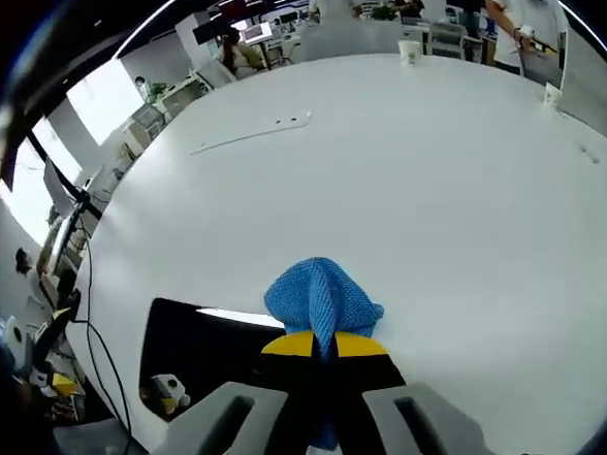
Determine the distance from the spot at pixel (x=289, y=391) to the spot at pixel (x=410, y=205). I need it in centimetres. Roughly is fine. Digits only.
22
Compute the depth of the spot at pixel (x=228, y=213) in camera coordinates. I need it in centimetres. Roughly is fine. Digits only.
29
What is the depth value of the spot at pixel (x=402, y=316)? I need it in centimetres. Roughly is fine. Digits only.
16
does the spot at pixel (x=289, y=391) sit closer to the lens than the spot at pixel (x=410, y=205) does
Yes
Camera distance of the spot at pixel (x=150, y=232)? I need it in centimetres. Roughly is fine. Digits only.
34
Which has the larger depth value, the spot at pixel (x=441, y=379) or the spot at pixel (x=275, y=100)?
spot at pixel (x=275, y=100)
